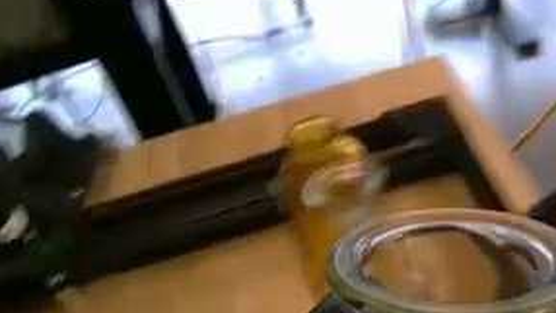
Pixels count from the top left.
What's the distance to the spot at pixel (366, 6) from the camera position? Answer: 2913 millimetres
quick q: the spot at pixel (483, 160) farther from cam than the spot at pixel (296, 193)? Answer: yep
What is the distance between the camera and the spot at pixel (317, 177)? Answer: 299 millimetres
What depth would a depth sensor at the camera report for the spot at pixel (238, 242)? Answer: 499 millimetres
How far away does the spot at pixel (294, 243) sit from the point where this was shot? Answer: 479 millimetres
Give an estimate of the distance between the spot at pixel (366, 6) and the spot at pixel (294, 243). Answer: 2578 millimetres
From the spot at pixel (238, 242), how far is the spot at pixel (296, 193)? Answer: 115 millimetres
